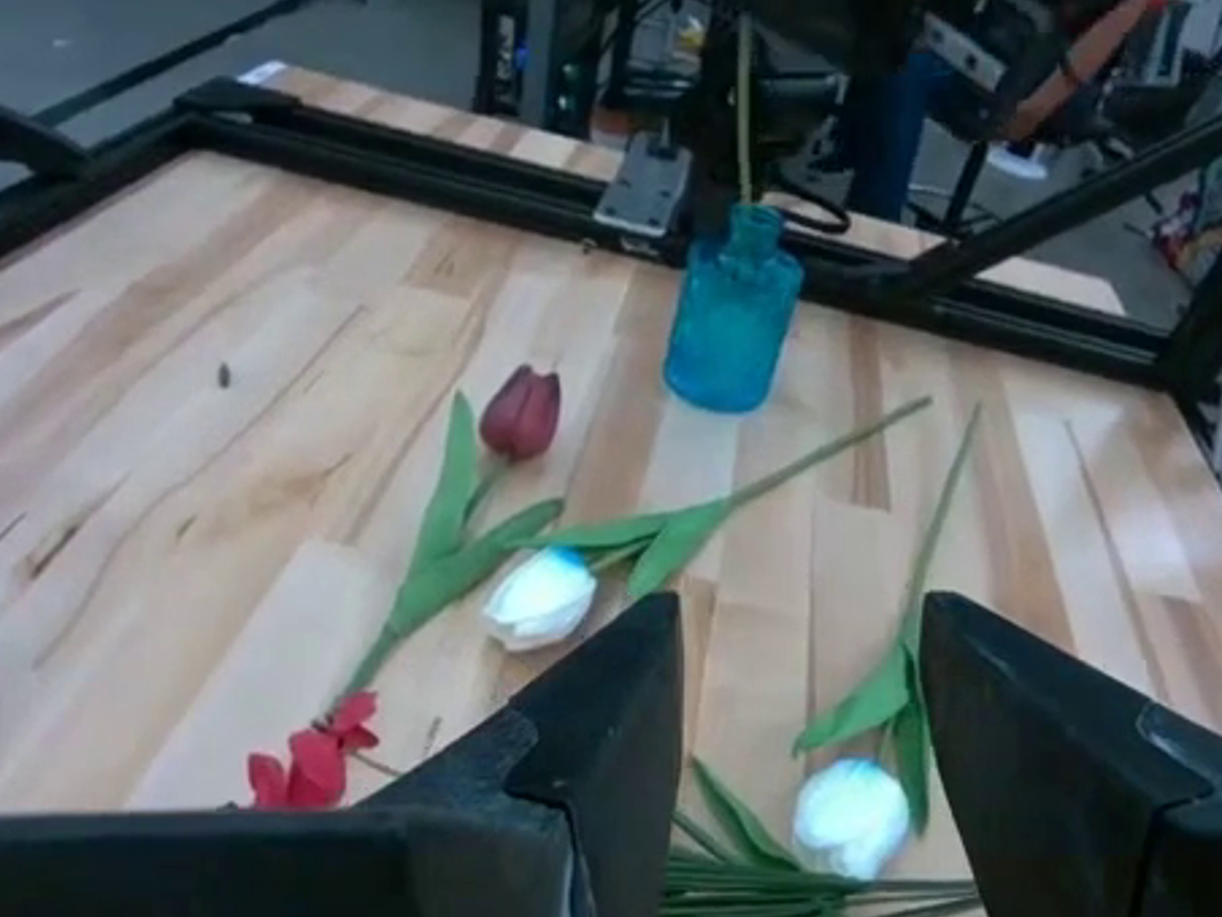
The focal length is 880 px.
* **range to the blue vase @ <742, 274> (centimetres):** 46.5
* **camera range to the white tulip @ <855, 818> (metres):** 0.293
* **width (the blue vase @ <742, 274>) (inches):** 2.4
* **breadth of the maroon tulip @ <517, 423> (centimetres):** 3.1
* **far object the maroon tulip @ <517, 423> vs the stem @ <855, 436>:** stem
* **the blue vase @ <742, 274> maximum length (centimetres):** 11.3
